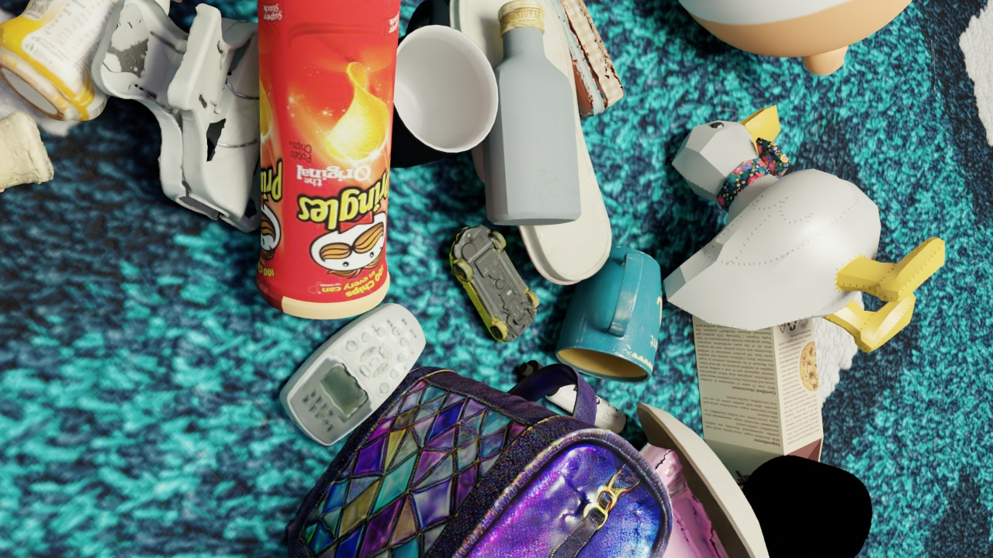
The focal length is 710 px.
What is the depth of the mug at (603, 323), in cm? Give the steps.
Edge pixels: (613, 248), (613, 380)
True size: about 11.5 cm
Apparent size = 380 - 248 = 132 px
Depth = focal length * true size / apparent size = 710 * 11.5 / 132 = 61.9 cm
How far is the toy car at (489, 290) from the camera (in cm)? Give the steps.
Edge pixels: (462, 229), (524, 331)
True size: about 9.8 cm
Apparent size = sqrt((524 - 462)^2 + (331 - 229)^2) = 119 px
Depth = focal length * true size / apparent size = 710 * 9.8 / 119 = 58.5 cm
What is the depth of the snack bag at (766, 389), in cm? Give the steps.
Edge pixels: (740, 329), (740, 482)
True size: about 15.9 cm
Apparent size = 482 - 329 = 153 px
Depth = focal length * true size / apparent size = 710 * 15.9 / 153 = 73.8 cm
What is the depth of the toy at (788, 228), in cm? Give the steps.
Edge pixels: (678, 268), (942, 266)
True size: about 24.2 cm
Apparent size = sqrt((942 - 678)^2 + (268 - 266)^2) = 264 px
Depth = focal length * true size / apparent size = 710 * 24.2 / 264 = 65.1 cm
